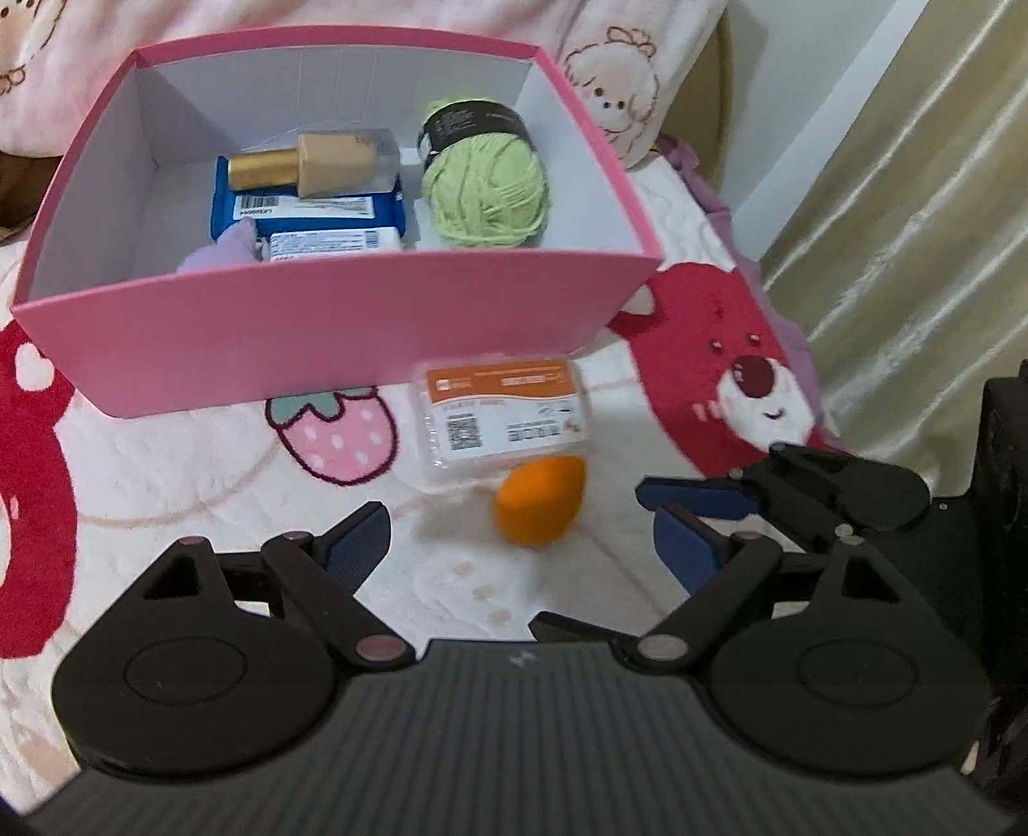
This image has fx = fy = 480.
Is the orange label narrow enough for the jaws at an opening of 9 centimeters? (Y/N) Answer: Y
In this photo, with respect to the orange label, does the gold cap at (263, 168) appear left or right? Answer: left
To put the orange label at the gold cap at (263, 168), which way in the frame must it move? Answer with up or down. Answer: up
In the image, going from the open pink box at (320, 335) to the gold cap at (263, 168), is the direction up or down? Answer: up
